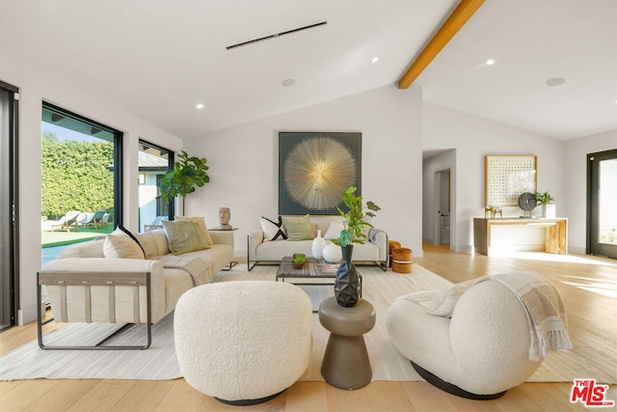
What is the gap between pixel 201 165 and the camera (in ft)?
15.7

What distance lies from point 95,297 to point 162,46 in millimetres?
2349

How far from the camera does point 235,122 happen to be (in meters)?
5.02

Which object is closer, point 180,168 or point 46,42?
point 46,42

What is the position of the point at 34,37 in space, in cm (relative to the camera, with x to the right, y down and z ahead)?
(-217, -134, 206)

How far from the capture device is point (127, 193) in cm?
362

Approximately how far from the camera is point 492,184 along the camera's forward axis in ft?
19.1

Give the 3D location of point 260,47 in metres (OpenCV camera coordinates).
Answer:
(-0.56, -1.84, 3.02)

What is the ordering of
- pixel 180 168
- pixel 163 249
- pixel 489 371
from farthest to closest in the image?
pixel 180 168
pixel 163 249
pixel 489 371

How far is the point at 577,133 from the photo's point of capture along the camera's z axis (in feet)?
18.1

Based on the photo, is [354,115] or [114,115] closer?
[114,115]

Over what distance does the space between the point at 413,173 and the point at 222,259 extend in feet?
12.9

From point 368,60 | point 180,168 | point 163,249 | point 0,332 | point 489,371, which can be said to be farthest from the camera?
point 180,168

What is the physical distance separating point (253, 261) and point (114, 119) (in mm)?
2839

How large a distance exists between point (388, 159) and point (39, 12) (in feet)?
16.0

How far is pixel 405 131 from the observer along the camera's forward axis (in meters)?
5.21

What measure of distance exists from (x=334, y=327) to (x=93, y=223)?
3.32 meters

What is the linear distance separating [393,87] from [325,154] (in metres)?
1.96

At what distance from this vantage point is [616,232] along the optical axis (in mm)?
5027

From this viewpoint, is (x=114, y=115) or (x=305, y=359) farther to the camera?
(x=114, y=115)

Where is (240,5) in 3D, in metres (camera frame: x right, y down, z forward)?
(-0.61, -1.81, 2.34)

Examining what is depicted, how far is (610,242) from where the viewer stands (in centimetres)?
511

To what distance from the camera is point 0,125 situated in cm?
218
